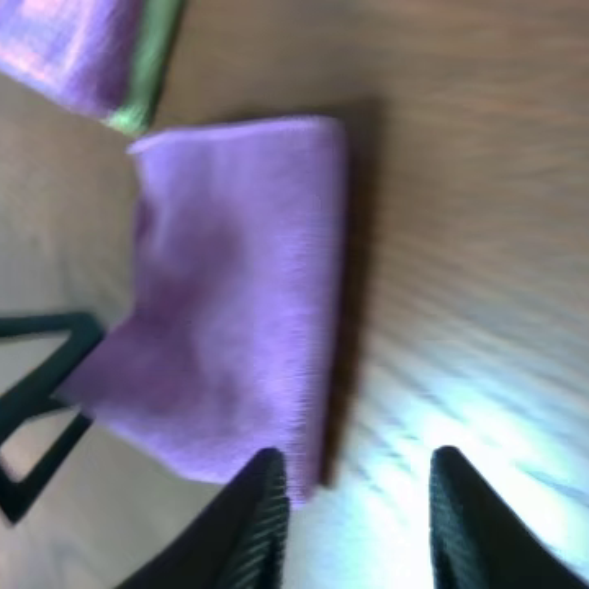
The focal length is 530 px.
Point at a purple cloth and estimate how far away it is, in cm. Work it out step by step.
Pixel: (203, 377)
Endpoints: (185, 476), (231, 124)
Size in the image = √((231 - 185)² + (476 - 124)²) = 355 px
Real size ≈ 15.2 cm
Depth = focal length × real size / size in the image = 530 × 15.2 / 355 = 22.7 cm
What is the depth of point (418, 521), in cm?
20.2
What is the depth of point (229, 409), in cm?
23.0
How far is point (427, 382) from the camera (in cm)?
19.9
